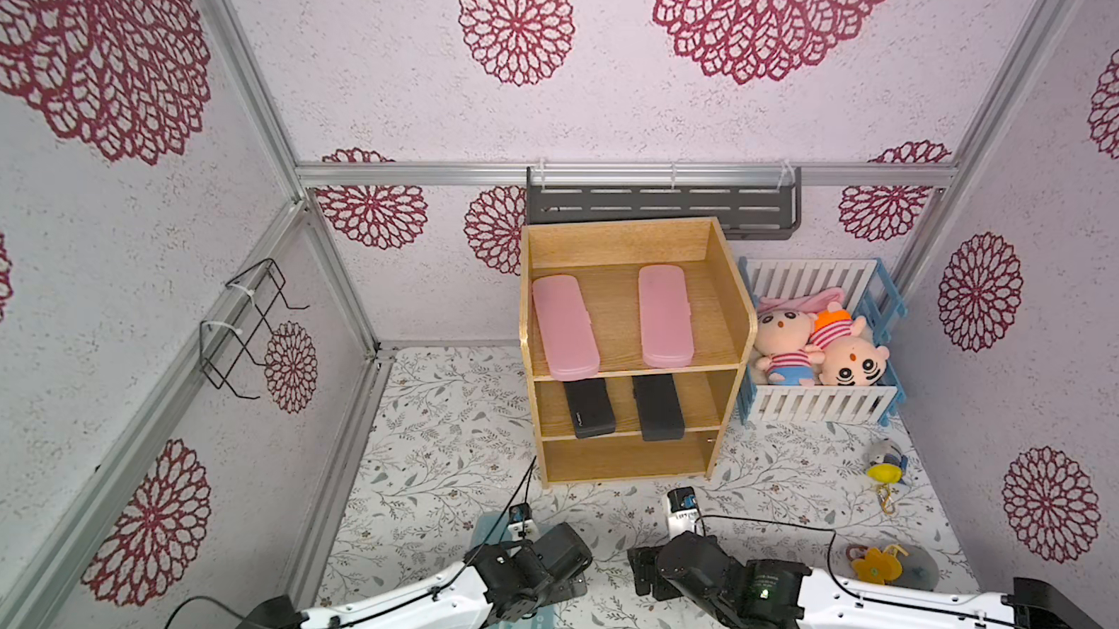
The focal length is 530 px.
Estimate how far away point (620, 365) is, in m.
0.764
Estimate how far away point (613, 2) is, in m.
0.771
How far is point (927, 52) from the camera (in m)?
0.824
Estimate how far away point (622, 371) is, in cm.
76.2
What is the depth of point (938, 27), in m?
0.798
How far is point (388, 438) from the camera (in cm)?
108.0
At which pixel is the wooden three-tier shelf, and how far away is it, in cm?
(632, 333), 80.2 cm
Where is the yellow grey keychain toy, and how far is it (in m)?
(887, 470), 0.978 m
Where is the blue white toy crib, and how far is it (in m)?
(868, 289), 1.157 m
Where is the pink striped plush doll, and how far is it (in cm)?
(784, 328), 105.0 cm
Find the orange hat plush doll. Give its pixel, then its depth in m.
(836, 344), 1.061 m
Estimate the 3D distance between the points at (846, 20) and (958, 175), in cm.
35.5
